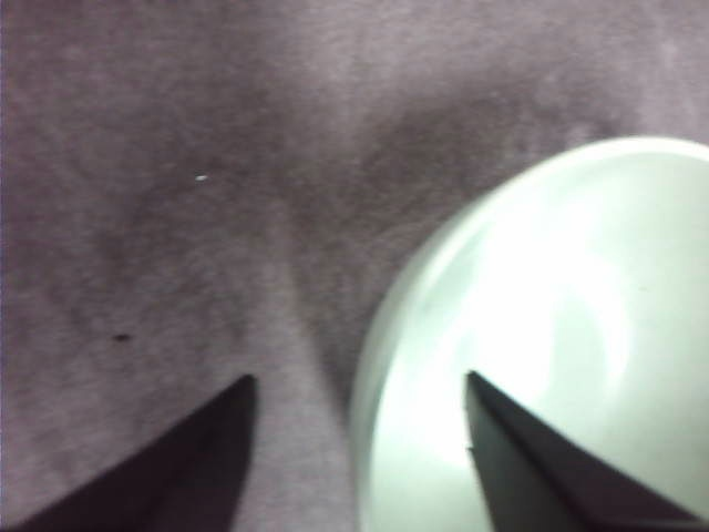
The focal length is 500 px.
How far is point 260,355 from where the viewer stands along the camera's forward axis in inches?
5.69

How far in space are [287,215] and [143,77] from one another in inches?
2.01

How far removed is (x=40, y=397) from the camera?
0.428 feet

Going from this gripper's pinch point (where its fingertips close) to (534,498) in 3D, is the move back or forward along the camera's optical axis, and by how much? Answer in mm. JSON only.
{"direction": "back", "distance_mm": 41}

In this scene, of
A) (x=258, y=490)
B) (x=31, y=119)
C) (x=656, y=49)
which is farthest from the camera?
(x=656, y=49)

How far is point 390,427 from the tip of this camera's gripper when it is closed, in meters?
0.01

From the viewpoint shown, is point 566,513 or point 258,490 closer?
point 566,513

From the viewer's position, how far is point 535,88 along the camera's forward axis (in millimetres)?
162

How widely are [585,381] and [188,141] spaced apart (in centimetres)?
13.9

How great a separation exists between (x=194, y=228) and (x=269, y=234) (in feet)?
0.07

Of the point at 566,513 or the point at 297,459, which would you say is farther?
the point at 297,459

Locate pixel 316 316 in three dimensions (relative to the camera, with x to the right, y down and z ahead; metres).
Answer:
(-0.014, 0.015, 0.148)

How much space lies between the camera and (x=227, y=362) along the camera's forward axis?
14.2cm

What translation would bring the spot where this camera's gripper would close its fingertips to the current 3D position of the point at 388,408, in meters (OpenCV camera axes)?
(0.005, 0.006, 0.004)

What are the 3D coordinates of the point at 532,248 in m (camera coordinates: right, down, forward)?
(0.050, -0.005, 0.148)

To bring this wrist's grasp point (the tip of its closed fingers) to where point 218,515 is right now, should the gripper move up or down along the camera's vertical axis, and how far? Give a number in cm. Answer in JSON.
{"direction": "down", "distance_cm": 1.8}

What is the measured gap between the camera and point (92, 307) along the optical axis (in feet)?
0.43

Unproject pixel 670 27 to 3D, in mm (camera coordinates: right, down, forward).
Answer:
(106, -83, 173)

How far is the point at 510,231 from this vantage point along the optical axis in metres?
0.14

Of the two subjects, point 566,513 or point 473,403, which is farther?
point 473,403

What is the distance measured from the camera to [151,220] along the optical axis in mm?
134

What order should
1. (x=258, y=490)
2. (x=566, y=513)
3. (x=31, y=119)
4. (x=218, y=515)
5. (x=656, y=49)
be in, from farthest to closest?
(x=656, y=49)
(x=258, y=490)
(x=31, y=119)
(x=218, y=515)
(x=566, y=513)

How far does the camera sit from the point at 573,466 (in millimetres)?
79

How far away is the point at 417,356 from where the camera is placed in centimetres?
13.8

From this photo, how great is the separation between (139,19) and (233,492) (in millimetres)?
118

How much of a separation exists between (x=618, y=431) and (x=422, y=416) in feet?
0.22

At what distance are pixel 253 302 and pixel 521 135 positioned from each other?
0.324 ft
